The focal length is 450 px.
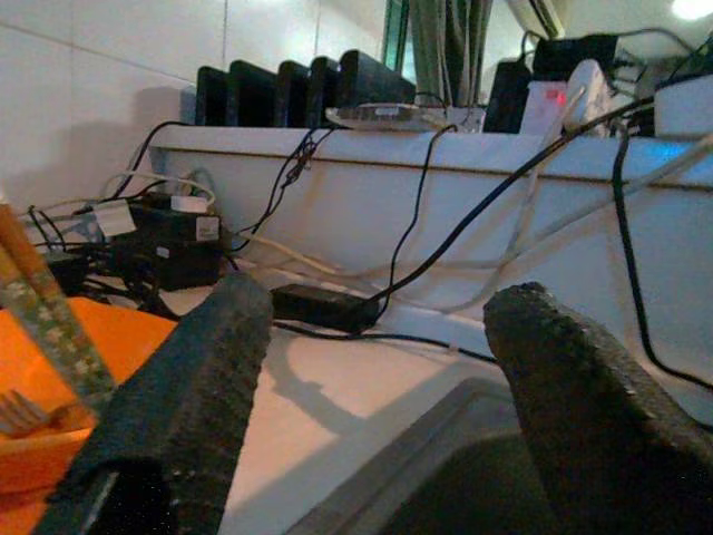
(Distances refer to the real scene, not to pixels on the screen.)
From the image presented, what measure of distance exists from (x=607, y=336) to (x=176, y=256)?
0.588 m

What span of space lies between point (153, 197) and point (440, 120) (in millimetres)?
420

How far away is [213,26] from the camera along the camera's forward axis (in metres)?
0.814

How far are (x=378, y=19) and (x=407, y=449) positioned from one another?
1.193m

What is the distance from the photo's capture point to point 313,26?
3.322 feet

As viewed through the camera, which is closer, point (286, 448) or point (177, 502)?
point (177, 502)

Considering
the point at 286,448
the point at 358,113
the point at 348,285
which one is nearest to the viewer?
the point at 286,448

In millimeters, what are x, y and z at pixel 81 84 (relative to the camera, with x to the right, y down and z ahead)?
(-407, -265, 662)

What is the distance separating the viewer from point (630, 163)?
36.2cm

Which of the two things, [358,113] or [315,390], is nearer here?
[315,390]

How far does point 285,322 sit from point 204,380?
458 mm

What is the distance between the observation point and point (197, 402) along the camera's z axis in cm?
6.3

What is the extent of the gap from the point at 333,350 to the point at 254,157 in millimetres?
327

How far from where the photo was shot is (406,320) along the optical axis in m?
0.508

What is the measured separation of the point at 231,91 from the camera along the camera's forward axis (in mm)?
694

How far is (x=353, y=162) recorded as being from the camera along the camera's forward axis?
0.534m

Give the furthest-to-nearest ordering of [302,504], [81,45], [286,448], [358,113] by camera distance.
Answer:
[81,45], [358,113], [286,448], [302,504]

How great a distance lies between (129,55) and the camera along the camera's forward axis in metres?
0.709

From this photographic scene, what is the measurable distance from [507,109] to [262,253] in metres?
0.367

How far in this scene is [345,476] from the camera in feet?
0.888

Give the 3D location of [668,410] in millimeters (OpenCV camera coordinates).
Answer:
(43, 20, 61)

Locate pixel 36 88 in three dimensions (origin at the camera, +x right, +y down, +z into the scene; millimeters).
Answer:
(-443, -241, 619)
